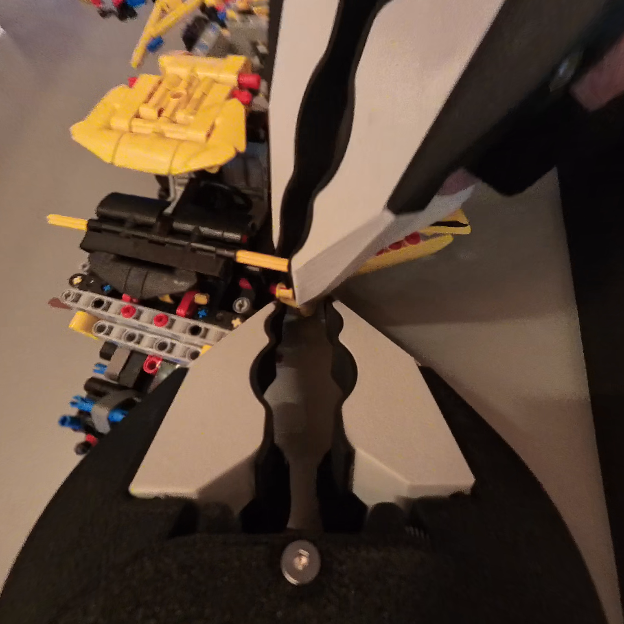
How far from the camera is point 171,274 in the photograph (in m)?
0.130

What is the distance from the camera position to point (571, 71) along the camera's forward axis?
0.057 meters

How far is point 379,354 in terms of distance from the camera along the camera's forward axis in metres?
0.100

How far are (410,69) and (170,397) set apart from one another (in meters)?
0.091

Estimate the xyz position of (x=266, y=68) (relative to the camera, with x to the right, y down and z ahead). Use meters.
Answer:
(-0.014, -0.075, 0.107)

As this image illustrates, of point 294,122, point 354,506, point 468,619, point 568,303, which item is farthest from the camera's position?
point 568,303

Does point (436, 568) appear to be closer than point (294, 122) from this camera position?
Yes

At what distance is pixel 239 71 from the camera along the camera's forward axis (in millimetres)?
133

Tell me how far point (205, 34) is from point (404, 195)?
0.261 m

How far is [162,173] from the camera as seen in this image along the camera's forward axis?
11.9 cm

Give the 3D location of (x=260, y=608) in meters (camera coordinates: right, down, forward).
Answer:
(-0.007, 0.041, 0.042)

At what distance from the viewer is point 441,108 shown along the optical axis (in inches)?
2.62

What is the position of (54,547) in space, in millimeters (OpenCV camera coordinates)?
(-43, 40, 52)

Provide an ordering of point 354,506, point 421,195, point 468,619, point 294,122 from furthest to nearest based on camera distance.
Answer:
point 354,506 > point 294,122 > point 421,195 > point 468,619

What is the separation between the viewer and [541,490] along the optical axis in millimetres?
62

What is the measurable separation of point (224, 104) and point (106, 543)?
0.138 metres

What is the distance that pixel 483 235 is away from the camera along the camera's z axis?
0.599 feet

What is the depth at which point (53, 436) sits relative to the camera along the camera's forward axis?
5.89 inches

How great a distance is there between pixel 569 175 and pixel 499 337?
0.106 meters

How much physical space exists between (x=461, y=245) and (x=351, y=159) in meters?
0.118

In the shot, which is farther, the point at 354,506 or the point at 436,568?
the point at 354,506
